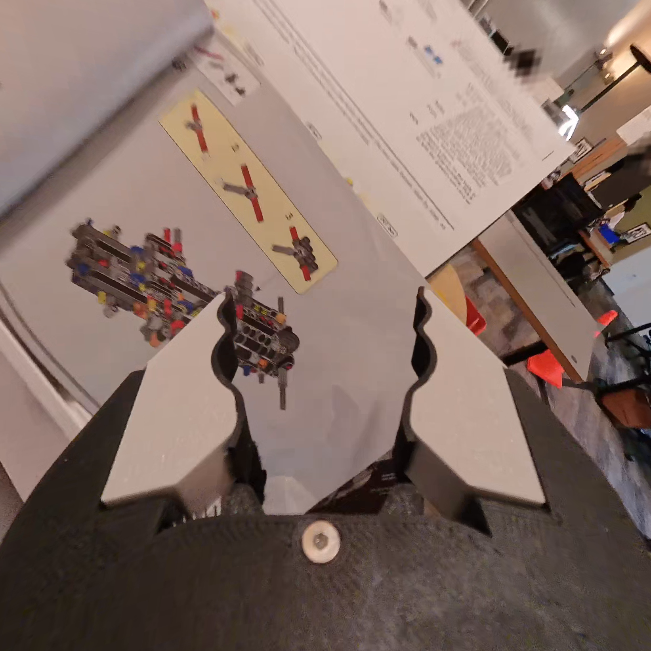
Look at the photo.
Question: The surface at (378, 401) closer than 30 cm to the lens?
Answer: Yes

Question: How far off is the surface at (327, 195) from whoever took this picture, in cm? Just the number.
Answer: 17.9

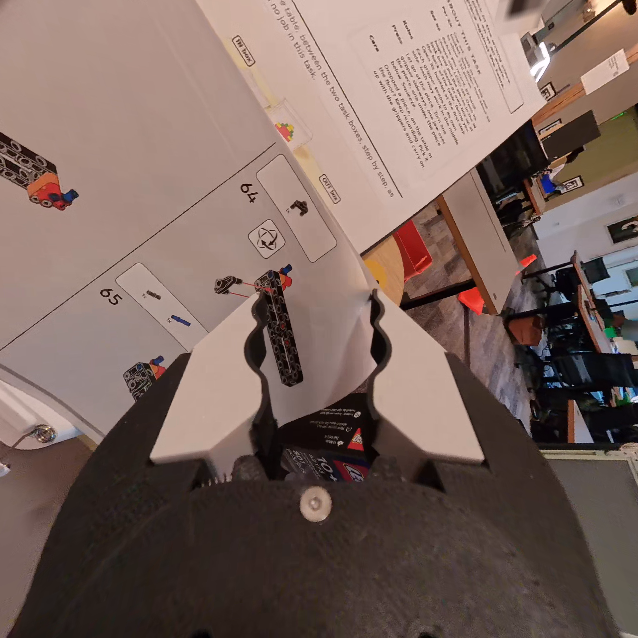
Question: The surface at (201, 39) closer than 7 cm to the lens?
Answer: No

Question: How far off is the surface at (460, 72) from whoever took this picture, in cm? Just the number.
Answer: 17.0

